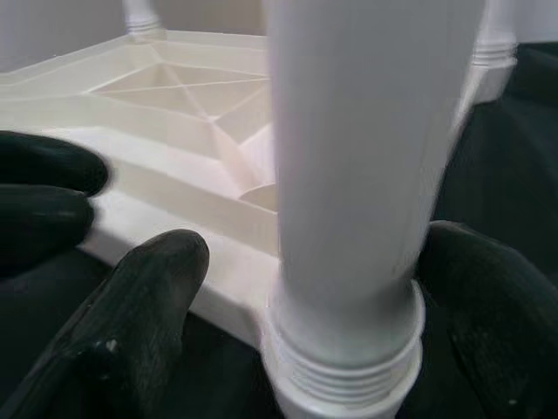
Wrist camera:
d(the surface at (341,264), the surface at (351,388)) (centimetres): 3.7
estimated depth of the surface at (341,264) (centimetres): 6.8
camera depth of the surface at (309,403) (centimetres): 8.7
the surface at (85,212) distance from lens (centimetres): 9.5
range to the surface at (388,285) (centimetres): 7.0
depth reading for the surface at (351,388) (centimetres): 8.4
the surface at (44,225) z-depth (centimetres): 8.8
